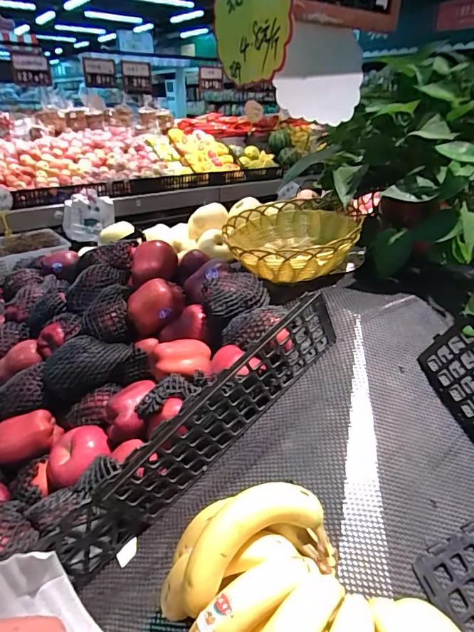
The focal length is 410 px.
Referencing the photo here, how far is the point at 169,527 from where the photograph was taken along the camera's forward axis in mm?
556

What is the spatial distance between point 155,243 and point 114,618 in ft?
1.983

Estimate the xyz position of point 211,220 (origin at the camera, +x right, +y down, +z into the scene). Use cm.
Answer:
(-6.0, -22.9, 98.3)

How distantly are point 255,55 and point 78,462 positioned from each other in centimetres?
62.6

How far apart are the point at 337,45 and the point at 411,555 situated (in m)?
0.728

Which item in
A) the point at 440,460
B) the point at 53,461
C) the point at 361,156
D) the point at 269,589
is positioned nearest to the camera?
the point at 269,589

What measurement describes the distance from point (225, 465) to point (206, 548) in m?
0.200

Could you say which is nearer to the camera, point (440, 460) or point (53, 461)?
point (440, 460)

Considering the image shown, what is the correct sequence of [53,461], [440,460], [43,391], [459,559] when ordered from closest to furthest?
[459,559] < [440,460] < [53,461] < [43,391]

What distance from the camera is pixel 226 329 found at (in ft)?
2.194

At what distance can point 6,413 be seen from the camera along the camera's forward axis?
0.651 metres

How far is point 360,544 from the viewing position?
1.501 ft

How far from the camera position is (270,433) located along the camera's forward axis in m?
0.593

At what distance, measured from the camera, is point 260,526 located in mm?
399

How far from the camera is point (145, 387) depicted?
0.641 metres

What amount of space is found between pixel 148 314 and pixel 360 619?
0.523 m

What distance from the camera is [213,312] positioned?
0.693 metres

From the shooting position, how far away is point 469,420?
584 mm

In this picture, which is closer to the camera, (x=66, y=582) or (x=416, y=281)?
(x=66, y=582)

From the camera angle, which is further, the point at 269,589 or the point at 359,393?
the point at 359,393

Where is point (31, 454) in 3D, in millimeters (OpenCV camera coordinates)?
(-304, 205, 610)

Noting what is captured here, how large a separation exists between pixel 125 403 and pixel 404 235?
1.866ft

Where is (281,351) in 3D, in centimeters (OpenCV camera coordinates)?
(6.3, 5.1, 58.7)
